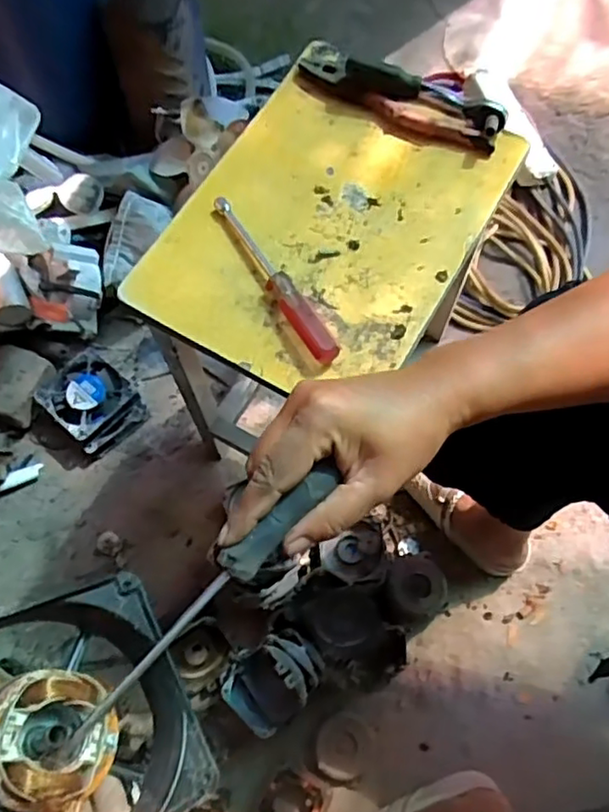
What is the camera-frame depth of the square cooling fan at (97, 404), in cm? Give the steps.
Edge pixels: (58, 368), (125, 436)
True size across the line of sight ≈ 14.2 cm
Size in pixels = sqrt((125 - 58)^2 + (436 - 368)^2) = 95 px
Focal length ≈ 630 px
Distance from the camera = focal length * true size / size in pixels = 630 * 14.2 / 95 = 94.2 cm
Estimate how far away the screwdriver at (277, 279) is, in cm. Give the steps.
Edge pixels: (215, 199), (333, 361)
True size across the line of sight ≈ 16.5 cm
Size in pixels = sqrt((333 - 215)^2 + (361 - 199)^2) = 200 px
Distance from the camera = focal length * true size / size in pixels = 630 * 16.5 / 200 = 52.0 cm
